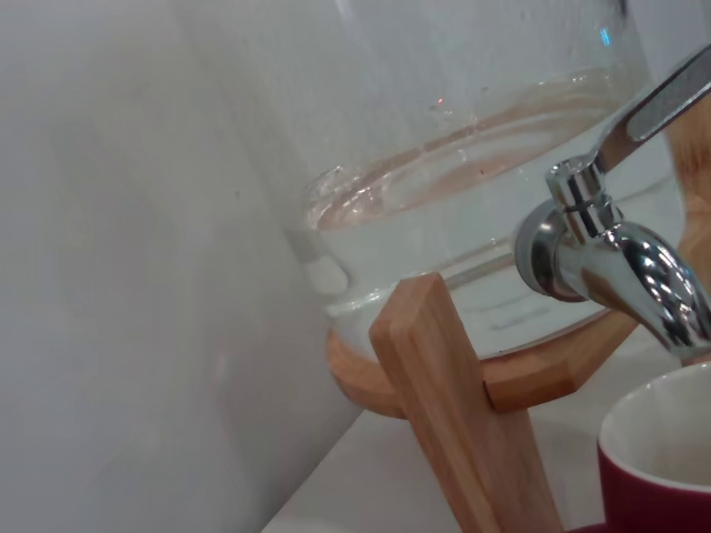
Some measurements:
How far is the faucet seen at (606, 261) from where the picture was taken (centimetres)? 18.3 cm
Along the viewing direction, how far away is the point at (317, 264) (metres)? 0.253 m
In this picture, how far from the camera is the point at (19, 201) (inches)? 11.4 in
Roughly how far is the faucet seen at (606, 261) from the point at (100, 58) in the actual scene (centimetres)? 25.2 cm
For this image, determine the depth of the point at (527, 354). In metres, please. 0.222 m
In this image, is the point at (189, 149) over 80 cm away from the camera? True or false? False
